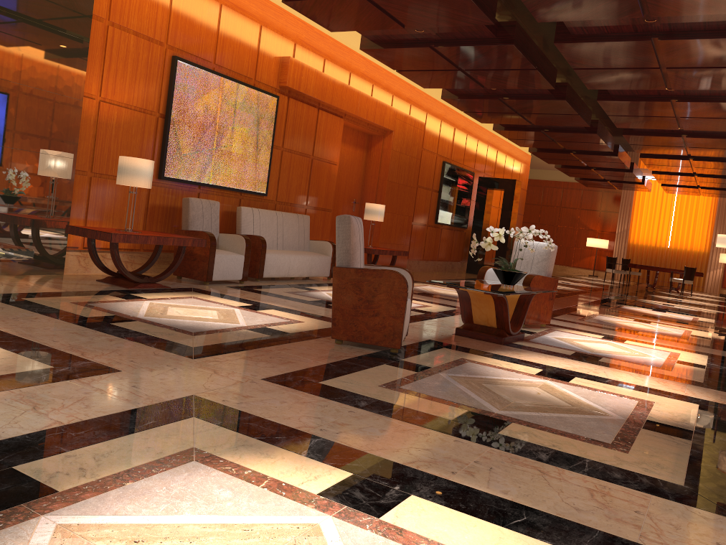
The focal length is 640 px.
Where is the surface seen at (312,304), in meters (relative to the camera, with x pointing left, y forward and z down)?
(0.54, 6.76, 0.33)

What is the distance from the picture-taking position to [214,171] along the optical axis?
8176mm

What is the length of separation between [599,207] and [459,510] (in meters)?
25.6

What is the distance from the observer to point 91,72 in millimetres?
6493

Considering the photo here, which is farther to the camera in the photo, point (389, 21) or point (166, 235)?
point (389, 21)

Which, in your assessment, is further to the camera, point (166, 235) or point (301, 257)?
point (301, 257)

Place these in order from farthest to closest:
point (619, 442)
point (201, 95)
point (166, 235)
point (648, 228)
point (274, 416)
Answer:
1. point (648, 228)
2. point (201, 95)
3. point (166, 235)
4. point (619, 442)
5. point (274, 416)

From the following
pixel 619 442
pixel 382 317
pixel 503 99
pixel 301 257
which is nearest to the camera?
pixel 619 442

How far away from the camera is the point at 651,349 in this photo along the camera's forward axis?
665cm

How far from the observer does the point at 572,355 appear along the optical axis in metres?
5.64

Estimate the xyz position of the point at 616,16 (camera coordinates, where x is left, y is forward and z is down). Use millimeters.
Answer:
(-2526, 6236, -2550)

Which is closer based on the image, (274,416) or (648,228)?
(274,416)

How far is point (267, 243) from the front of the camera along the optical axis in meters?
8.84

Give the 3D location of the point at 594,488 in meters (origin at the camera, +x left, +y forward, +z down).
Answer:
(-0.90, 2.52, 0.84)

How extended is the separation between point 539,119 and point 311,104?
458cm

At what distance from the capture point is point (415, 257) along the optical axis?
14.0m

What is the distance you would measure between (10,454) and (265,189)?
23.6 feet

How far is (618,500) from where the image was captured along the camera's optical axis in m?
2.43

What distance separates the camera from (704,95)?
29.8 feet

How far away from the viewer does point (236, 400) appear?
3056mm

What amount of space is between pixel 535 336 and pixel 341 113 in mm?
5702

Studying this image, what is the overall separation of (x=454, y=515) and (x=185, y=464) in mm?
934

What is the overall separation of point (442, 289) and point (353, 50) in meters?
4.32
